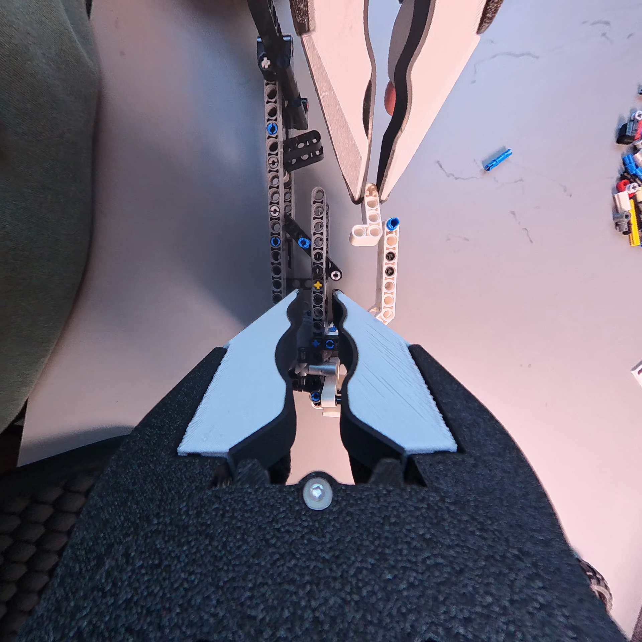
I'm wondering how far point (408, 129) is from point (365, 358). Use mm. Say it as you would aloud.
Ninety-eight millimetres
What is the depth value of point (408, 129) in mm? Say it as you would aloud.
One hundred thirteen millimetres
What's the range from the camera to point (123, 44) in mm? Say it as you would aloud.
One hundred eighty-four millimetres
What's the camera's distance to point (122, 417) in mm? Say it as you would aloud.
Two hundred five millimetres
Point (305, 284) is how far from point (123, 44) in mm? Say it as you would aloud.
Two hundred eleven millimetres
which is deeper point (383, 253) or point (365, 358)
Point (383, 253)
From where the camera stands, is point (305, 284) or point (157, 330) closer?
Point (305, 284)
